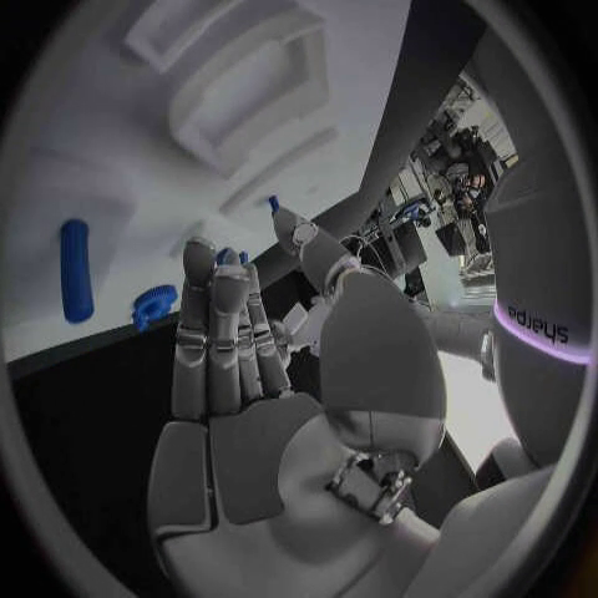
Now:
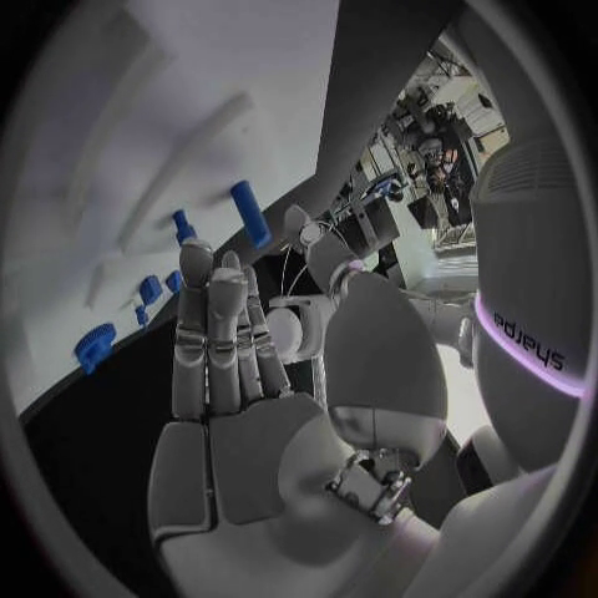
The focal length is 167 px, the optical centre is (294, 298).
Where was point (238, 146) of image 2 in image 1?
[320, 161]
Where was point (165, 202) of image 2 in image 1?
[268, 187]
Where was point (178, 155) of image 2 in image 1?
[290, 157]
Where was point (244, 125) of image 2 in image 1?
[328, 148]
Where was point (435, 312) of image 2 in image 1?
[456, 325]
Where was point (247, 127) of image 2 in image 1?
[328, 150]
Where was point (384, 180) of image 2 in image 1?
[412, 204]
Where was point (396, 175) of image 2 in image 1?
[424, 199]
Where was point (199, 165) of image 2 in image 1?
[297, 168]
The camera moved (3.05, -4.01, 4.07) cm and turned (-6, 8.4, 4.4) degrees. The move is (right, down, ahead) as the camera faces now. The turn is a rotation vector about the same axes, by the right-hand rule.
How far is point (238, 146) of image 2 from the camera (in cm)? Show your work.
In image 1: (320, 161)
Lens distortion: too large to triangulate
Estimated depth ~ 8.2 cm
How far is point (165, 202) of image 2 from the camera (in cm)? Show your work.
In image 1: (268, 187)
Lens distortion: too large to triangulate
Estimated depth ~ 7.5 cm
